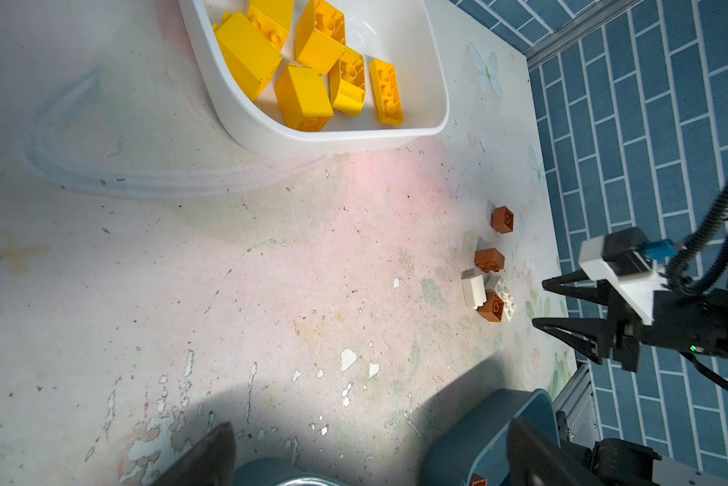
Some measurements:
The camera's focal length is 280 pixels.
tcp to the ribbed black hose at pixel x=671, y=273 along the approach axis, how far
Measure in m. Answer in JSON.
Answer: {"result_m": 0.155}
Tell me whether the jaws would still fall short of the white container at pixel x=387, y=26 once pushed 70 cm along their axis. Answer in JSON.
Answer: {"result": false}
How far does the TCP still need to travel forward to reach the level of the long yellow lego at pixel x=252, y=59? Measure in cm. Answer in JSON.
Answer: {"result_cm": 19.6}
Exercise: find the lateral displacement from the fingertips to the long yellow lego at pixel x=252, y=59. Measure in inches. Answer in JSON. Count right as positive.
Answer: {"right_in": -3.4}
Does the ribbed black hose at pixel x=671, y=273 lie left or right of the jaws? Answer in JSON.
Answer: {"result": "right"}
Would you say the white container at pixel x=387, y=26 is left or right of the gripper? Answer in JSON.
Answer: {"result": "right"}
